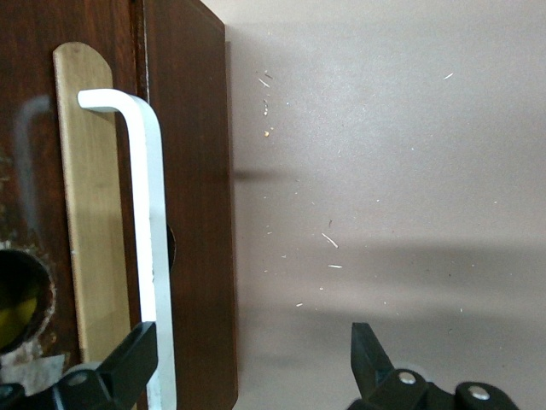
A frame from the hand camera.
> Is the white handle less than 5cm away from the gripper tips or not? (yes/no)
no
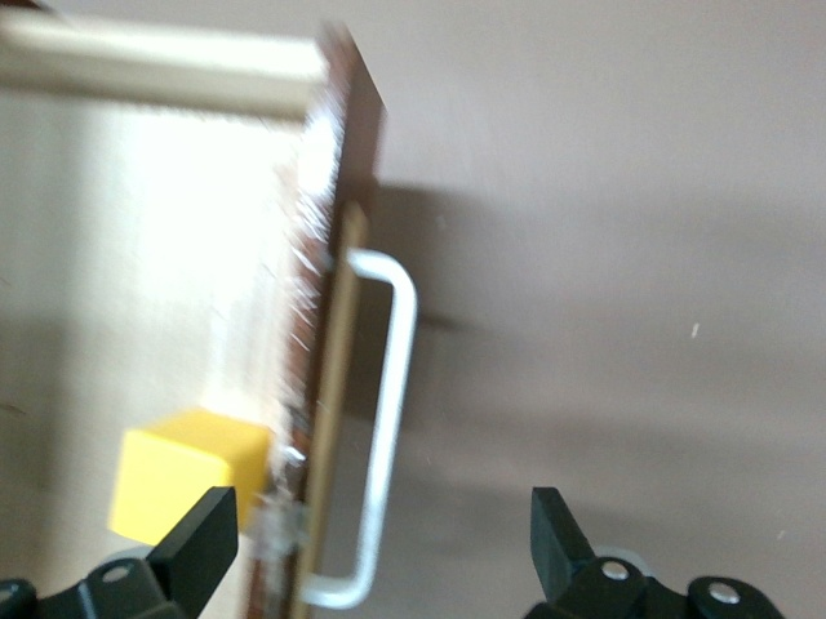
> Is the handle less than 20cm away from the gripper tips or not? (yes/no)
yes
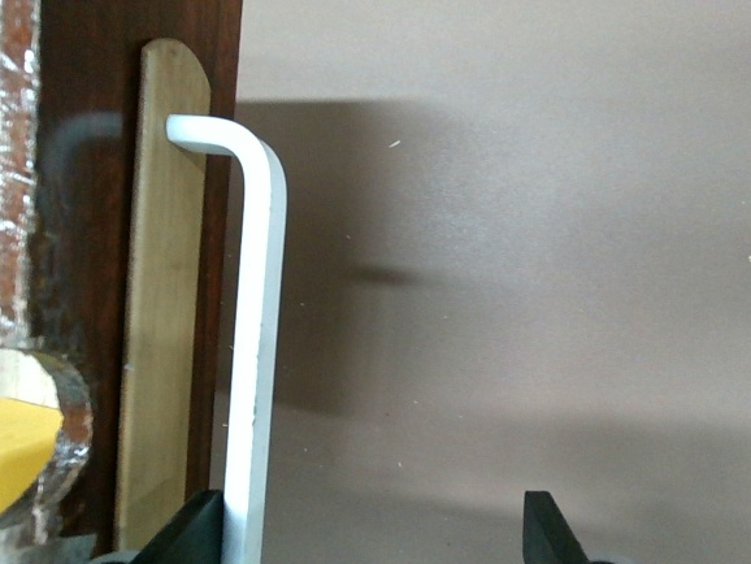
> Is the white handle less than 18cm away from the gripper tips or not? (yes/no)
yes
